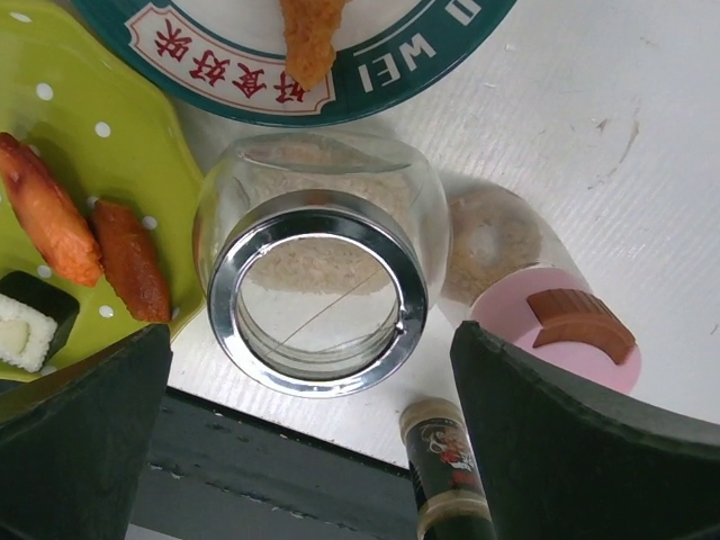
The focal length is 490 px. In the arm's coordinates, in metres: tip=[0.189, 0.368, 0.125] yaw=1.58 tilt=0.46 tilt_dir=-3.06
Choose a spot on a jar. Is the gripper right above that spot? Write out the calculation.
Jar: pixel (323, 225)
Spot straight below the gripper: (313, 316)
Error right in the image ~ 0.004 m
Error up in the image ~ 0.033 m
Image right, in the arm's axes = (cos(yaw), sin(yaw)) = (cos(1.58), sin(1.58)) = (-0.009, 1.000)
Image up, in the arm's axes = (-sin(yaw), cos(yaw)) = (-1.000, -0.009)
Move = error right * image right + error up * image up = 0.004 * (-0.009, 1.000) + 0.033 * (-1.000, -0.009) = (-0.033, 0.004) m
Target = tip + move = (0.189, 0.368) + (-0.033, 0.004) = (0.156, 0.372) m
Distance to move = sqrt((-0.033)**2 + 0.004**2) = 0.033 m
Lined up (within 0.02 m)? 0.033 >= 0.02, so no
